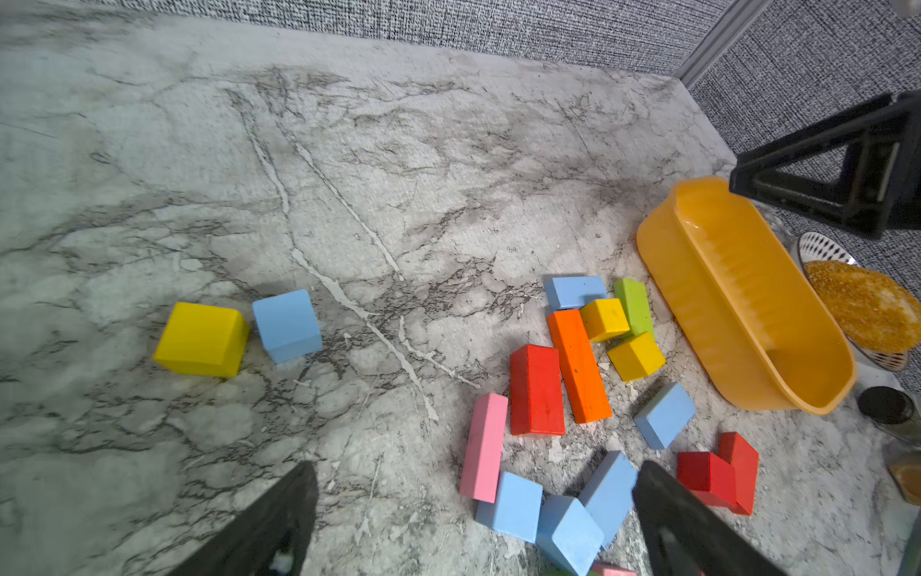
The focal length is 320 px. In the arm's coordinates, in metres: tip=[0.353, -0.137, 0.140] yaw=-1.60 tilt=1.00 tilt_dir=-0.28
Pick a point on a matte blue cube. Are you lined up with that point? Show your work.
Matte blue cube: pixel (286, 318)
Spot straight below the gripper: (396, 473)
Offset right in the image ≈ -0.076 m
Offset up in the image ≈ 0.074 m
Image right, in the arm's axes = (cos(yaw), sin(yaw)) = (cos(-1.60), sin(-1.60)) = (-0.029, -1.000)
Image up, in the arm's axes = (-sin(yaw), cos(yaw)) = (1.000, -0.029)
Move = offset right × image right + offset up × image up = -0.076 × (-0.029, -1.000) + 0.074 × (1.000, -0.029) = (0.076, 0.074) m
Target = tip + move = (0.353, -0.137) + (0.076, 0.074) = (0.429, -0.063) m
Length of the move = √(0.076² + 0.074²) = 0.106 m
Lined up (within 0.02 m)? 0.106 ≥ 0.02, so no
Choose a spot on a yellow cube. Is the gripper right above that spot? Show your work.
Yellow cube: pixel (638, 358)
Spot straight below the gripper: (396, 473)
Offset right in the image ≈ 0.190 m
Offset up in the image ≈ 0.081 m
Image right, in the arm's axes = (cos(yaw), sin(yaw)) = (cos(-1.60), sin(-1.60)) = (-0.029, -1.000)
Image up, in the arm's axes = (-sin(yaw), cos(yaw)) = (1.000, -0.029)
Move = offset right × image right + offset up × image up = 0.190 × (-0.029, -1.000) + 0.081 × (1.000, -0.029) = (0.075, -0.192) m
Target = tip + move = (0.353, -0.137) + (0.075, -0.192) = (0.428, -0.329) m
Length of the move = √(0.075² + (-0.192)²) = 0.206 m
Lined up (within 0.02 m)? 0.206 ≥ 0.02, so no
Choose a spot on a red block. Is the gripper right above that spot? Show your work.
Red block: pixel (535, 361)
Spot straight below the gripper: (396, 473)
Offset right in the image ≈ 0.088 m
Offset up in the image ≈ 0.068 m
Image right, in the arm's axes = (cos(yaw), sin(yaw)) = (cos(-1.60), sin(-1.60)) = (-0.029, -1.000)
Image up, in the arm's axes = (-sin(yaw), cos(yaw)) = (1.000, -0.029)
Move = offset right × image right + offset up × image up = 0.088 × (-0.029, -1.000) + 0.068 × (1.000, -0.029) = (0.065, -0.090) m
Target = tip + move = (0.353, -0.137) + (0.065, -0.090) = (0.418, -0.227) m
Length of the move = √(0.065² + (-0.090)²) = 0.111 m
Lined up (within 0.02 m)? 0.111 ≥ 0.02, so no
